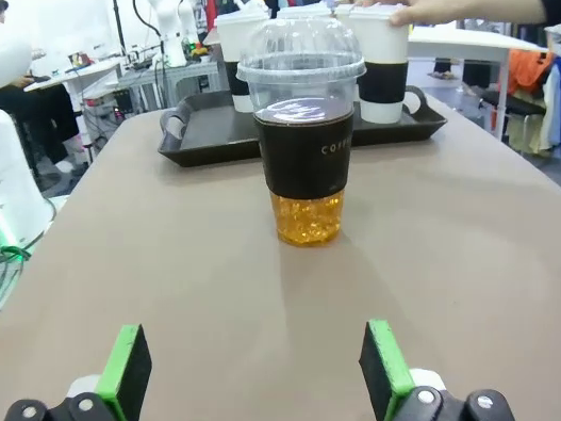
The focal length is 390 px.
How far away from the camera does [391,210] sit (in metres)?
0.36

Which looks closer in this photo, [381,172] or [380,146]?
[381,172]

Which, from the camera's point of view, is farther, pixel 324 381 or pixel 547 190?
pixel 547 190

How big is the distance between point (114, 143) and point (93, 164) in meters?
0.09

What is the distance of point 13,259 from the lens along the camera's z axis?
1.813ft

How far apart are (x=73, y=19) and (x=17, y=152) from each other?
6.132 ft

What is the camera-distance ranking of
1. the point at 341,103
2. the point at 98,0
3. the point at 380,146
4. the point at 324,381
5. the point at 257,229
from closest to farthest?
the point at 324,381, the point at 341,103, the point at 257,229, the point at 380,146, the point at 98,0

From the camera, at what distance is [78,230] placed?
0.37m

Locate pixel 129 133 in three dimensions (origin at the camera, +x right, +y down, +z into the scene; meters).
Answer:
(-0.264, -0.137, 0.636)

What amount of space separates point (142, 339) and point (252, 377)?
10.8cm

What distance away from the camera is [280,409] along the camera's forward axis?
19.3cm

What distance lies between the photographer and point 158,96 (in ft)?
7.45

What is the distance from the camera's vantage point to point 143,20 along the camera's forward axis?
6.803 feet

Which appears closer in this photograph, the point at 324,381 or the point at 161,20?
the point at 324,381

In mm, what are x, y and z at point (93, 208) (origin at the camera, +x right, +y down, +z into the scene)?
(-217, -4, 413)

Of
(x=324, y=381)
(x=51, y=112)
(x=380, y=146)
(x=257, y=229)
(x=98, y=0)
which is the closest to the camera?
(x=324, y=381)

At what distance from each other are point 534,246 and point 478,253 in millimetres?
61

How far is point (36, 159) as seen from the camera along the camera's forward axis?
2.62 meters

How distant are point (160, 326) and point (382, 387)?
0.19 meters

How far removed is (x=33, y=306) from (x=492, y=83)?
4780 mm

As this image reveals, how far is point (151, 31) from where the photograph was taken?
222.9 centimetres

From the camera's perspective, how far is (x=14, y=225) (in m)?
0.58

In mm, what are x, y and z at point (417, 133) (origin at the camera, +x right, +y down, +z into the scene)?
(182, -102, 484)
